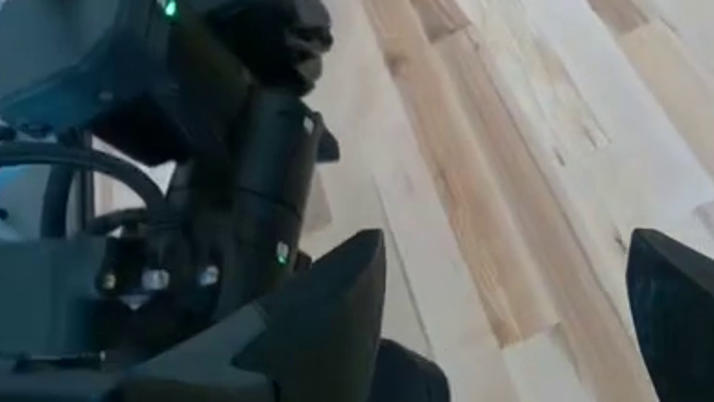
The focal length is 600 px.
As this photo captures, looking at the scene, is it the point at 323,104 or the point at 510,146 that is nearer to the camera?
the point at 510,146

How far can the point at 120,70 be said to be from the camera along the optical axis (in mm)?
195

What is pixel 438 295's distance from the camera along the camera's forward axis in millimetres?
427

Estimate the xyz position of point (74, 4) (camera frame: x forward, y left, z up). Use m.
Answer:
(0.202, 0.088, 0.062)

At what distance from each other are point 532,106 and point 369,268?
0.389 metres

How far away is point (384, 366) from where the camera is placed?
181 millimetres

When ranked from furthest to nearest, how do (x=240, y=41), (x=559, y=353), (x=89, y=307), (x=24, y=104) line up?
(x=559, y=353) → (x=240, y=41) → (x=24, y=104) → (x=89, y=307)

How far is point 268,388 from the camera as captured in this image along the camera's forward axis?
61mm

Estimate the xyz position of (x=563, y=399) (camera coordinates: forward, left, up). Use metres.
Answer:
(0.363, -0.127, -0.122)

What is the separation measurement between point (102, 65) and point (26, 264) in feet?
0.200

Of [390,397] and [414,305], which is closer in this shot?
[390,397]

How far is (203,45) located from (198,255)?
0.073 meters

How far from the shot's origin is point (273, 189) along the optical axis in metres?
0.245

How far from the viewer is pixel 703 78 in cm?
39.1

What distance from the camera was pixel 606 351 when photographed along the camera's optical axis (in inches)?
14.19

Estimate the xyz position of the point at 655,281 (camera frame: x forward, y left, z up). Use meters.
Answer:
(0.088, -0.046, -0.013)

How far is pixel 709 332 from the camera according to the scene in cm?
7.3

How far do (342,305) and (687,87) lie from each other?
1.326 feet

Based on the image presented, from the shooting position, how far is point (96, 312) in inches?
7.03

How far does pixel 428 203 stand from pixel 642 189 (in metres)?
0.156

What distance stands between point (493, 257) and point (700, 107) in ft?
0.587

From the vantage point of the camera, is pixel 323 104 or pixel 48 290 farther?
pixel 323 104

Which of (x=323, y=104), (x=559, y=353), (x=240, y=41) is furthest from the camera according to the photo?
(x=323, y=104)
